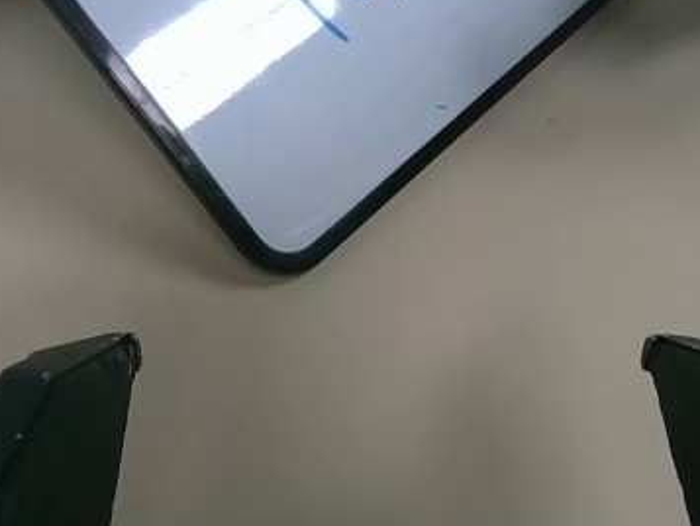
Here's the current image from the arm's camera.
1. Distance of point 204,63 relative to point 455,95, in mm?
69 mm.
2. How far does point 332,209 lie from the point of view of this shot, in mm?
186 mm.
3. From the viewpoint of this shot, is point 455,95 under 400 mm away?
Yes.
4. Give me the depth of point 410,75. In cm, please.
20.4 cm.
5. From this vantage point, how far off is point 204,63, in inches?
7.0 in.
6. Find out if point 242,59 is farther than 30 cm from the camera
No.
